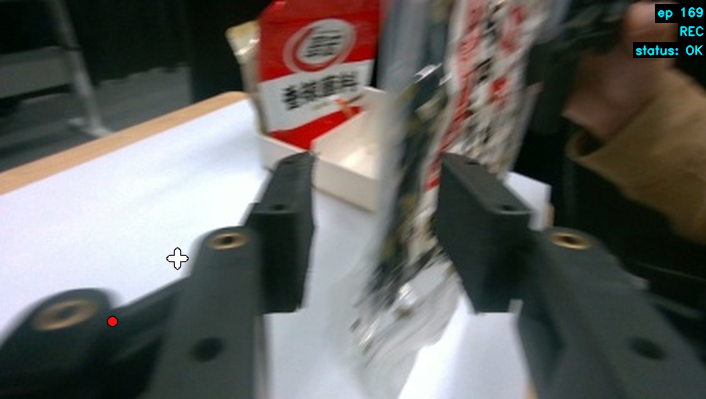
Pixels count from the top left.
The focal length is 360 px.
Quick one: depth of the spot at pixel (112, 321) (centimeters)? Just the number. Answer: 6.3
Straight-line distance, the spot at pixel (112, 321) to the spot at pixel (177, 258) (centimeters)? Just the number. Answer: 28.6
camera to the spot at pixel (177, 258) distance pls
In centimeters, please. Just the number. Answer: 32.3
